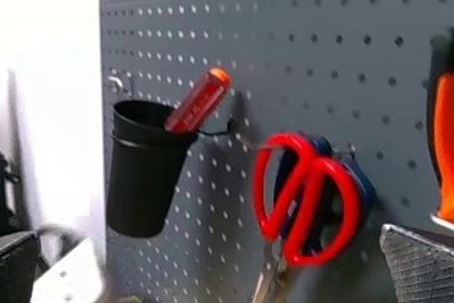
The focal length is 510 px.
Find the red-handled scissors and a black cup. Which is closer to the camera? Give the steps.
Red-handled scissors: pixel (312, 178), depth ≈ 31.3 cm
Black cup: pixel (150, 152), depth ≈ 43.5 cm
Comparison: 31.3 < 43.5
Answer: red-handled scissors
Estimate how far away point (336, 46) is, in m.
0.346
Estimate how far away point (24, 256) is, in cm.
9.3
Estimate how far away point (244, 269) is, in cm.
49.1
